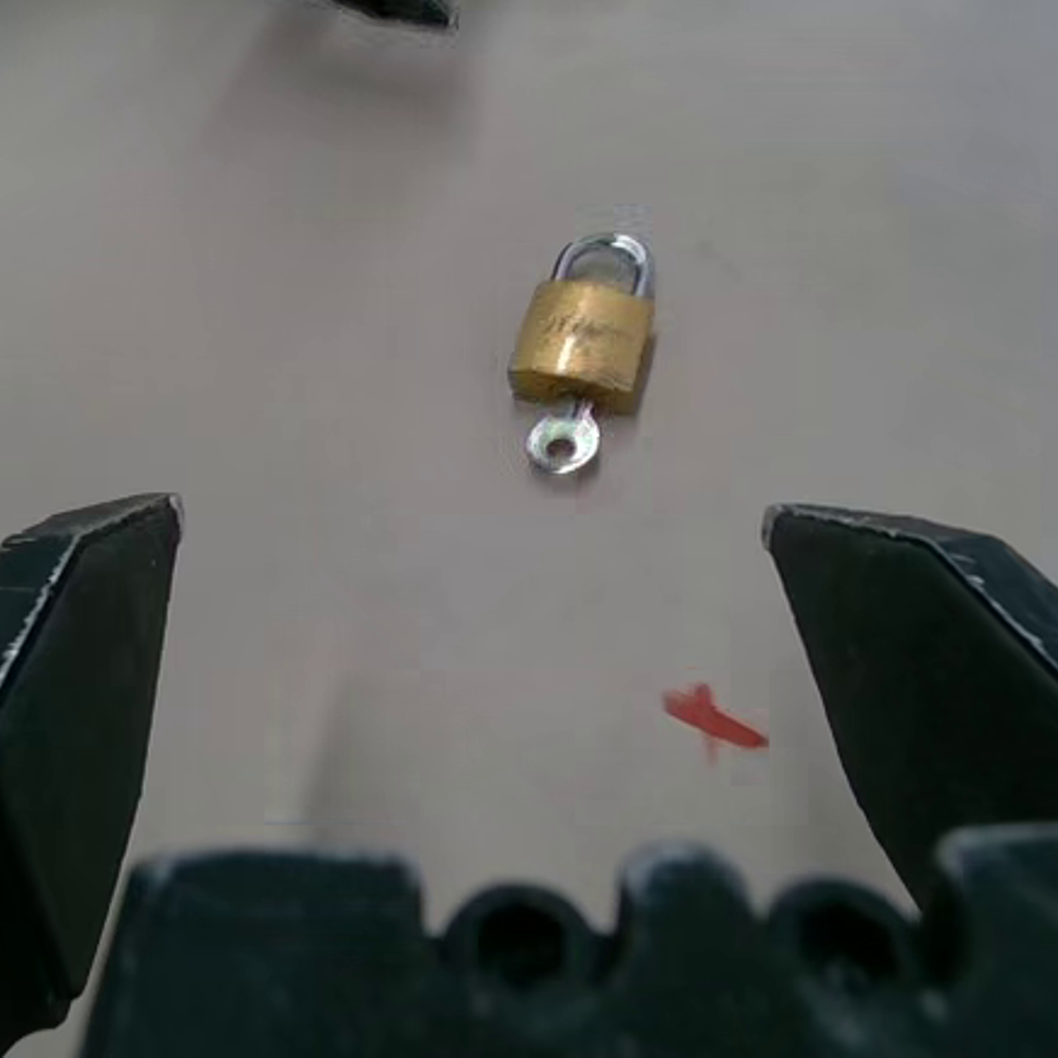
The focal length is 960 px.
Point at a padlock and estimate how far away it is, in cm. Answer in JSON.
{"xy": [583, 331], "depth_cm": 18.0}
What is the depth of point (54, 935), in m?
0.07
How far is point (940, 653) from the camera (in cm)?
7.3
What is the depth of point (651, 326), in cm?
18.7
